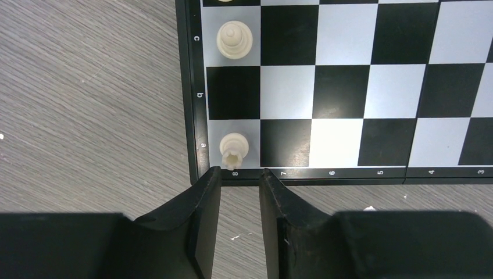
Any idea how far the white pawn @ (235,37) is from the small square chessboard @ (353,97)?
Approximately 7.8 centimeters.
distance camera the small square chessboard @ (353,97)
Close to 14.9 centimeters.
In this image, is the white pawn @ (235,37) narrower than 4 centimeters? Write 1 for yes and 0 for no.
1
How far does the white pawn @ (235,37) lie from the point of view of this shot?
The depth is 13.5 centimeters.
